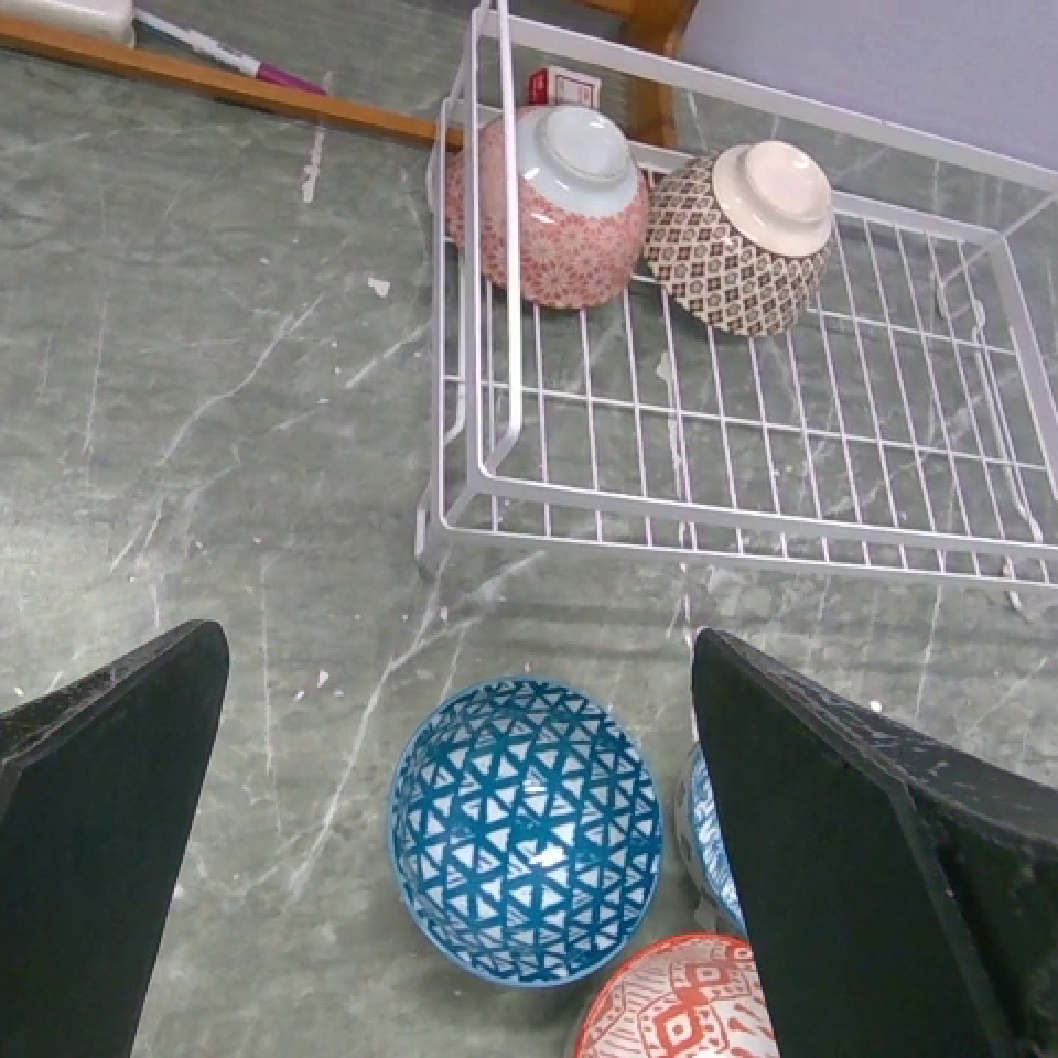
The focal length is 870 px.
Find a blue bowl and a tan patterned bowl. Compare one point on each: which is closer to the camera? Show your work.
Blue bowl: pixel (525, 832), depth ≈ 36.0 cm
Tan patterned bowl: pixel (741, 219), depth ≈ 45.1 cm
Compare the depths: 36.0 < 45.1
Closer: blue bowl
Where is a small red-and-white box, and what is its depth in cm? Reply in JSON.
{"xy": [556, 87], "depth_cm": 54.3}
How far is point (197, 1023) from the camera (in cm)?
33.1
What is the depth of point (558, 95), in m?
0.54
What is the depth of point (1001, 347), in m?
0.63
